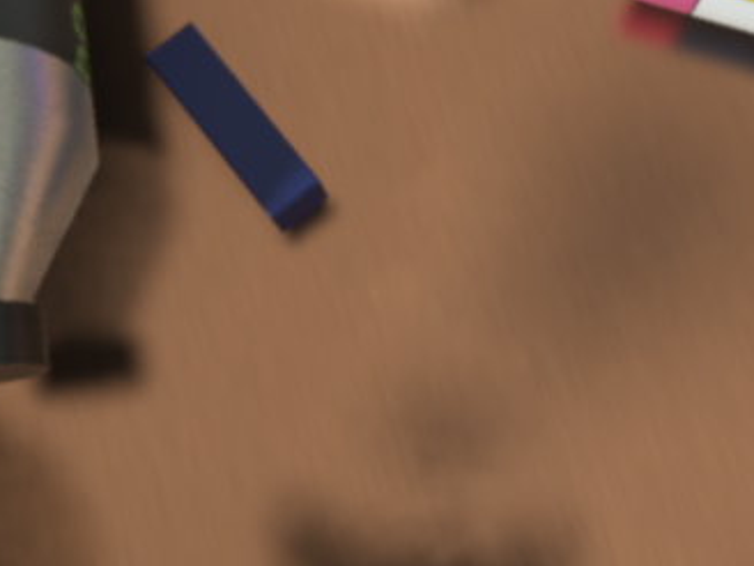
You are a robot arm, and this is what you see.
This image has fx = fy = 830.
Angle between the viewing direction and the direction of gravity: 11°
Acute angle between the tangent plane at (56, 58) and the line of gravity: 16°
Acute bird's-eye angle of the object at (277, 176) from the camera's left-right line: 52°
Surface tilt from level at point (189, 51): 0°
